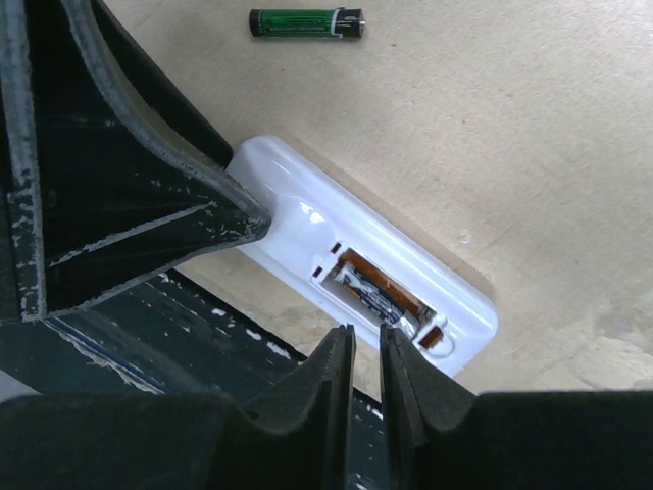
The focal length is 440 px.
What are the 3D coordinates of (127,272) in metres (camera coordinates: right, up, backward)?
(-0.061, -0.008, -0.143)

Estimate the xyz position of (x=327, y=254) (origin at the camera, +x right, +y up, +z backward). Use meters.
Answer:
(0.001, -0.004, -0.183)

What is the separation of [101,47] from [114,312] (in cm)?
18.3

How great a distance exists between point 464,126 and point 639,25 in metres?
0.070

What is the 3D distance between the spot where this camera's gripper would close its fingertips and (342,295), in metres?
0.043

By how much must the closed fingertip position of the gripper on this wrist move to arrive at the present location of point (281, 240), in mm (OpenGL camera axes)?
(-32, 30, -37)

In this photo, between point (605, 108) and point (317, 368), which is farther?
point (605, 108)

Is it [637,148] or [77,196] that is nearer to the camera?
[77,196]

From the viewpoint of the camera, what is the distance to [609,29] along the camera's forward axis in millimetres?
151

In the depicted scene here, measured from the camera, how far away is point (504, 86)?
16.6 centimetres

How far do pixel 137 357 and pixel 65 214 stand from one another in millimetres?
143

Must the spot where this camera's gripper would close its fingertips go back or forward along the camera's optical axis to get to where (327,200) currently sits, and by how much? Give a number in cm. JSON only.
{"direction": "forward", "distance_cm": 3.0}

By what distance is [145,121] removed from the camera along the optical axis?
0.339ft

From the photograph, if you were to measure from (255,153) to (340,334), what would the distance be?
0.275 ft

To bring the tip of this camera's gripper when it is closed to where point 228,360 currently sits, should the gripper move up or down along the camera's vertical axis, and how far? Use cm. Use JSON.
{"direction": "down", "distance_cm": 3.2}

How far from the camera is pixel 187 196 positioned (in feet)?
0.455

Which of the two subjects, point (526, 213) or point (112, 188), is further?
point (526, 213)

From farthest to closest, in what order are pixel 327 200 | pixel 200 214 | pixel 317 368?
1. pixel 327 200
2. pixel 200 214
3. pixel 317 368

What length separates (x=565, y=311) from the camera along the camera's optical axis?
0.189 m

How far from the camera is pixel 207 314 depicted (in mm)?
227

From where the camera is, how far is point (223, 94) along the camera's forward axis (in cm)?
19.1

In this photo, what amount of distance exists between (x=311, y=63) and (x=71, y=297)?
11.9cm

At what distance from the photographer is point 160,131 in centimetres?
11.3

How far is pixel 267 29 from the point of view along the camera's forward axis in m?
0.170

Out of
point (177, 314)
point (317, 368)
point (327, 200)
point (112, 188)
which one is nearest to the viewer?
point (317, 368)

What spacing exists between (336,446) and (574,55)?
0.159 m

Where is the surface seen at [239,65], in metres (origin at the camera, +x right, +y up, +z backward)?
(-0.035, 0.073, -0.186)
